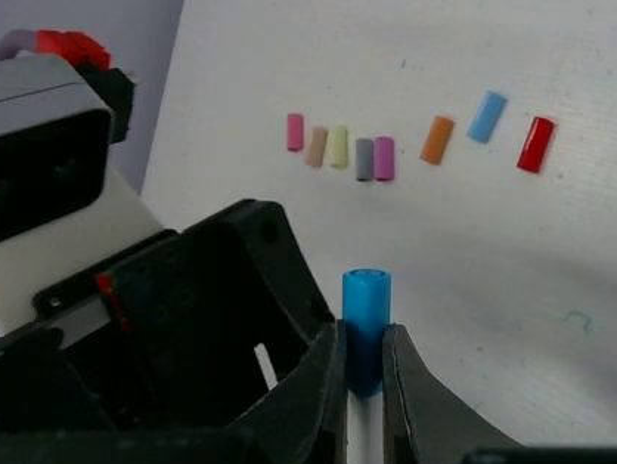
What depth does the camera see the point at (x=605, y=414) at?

27.7 centimeters

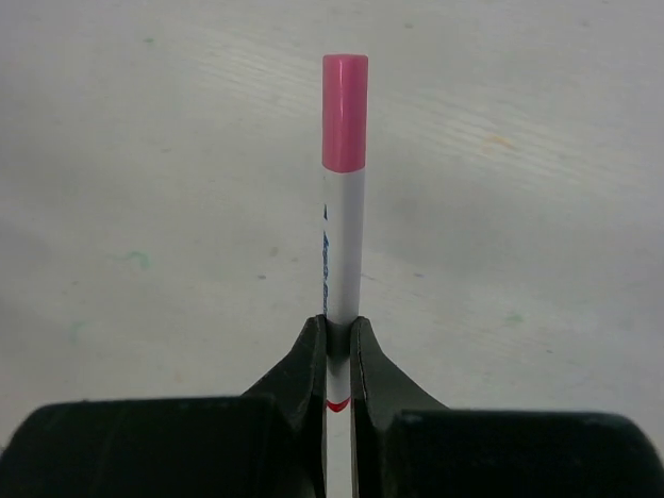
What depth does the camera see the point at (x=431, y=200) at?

24.6 centimeters

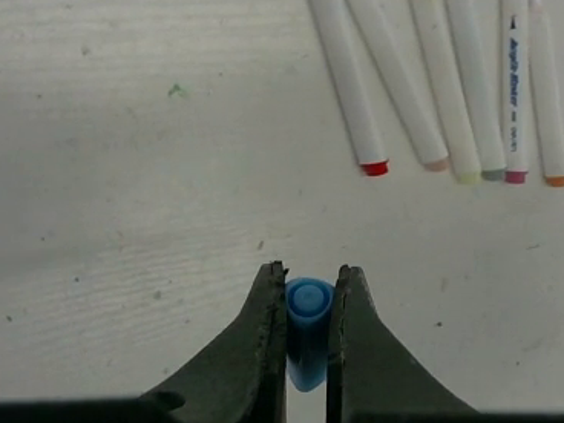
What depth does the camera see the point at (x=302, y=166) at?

24.9 centimeters

